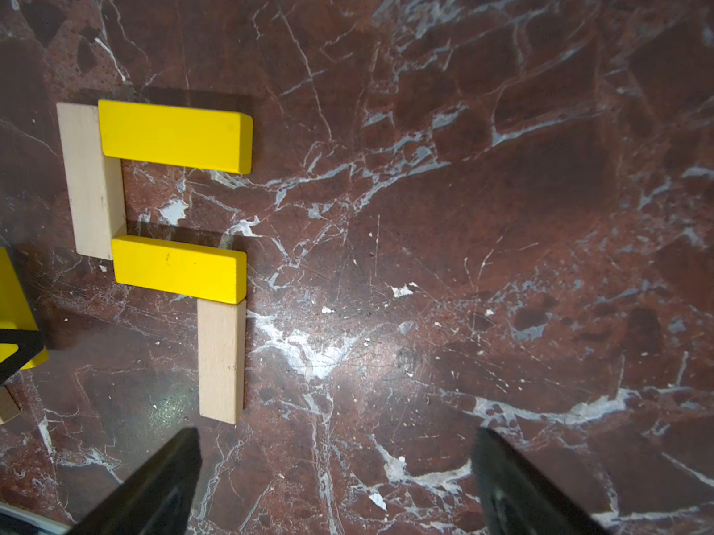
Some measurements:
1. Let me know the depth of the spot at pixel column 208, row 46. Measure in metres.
0.165 m
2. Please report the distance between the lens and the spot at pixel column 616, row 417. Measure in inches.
7.6 in
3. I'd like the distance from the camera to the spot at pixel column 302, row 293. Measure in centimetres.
19.7 cm
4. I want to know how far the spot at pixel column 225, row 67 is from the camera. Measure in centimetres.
16.7 cm
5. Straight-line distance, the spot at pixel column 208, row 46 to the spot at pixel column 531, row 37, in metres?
0.168 m
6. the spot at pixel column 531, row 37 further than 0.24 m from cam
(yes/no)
No
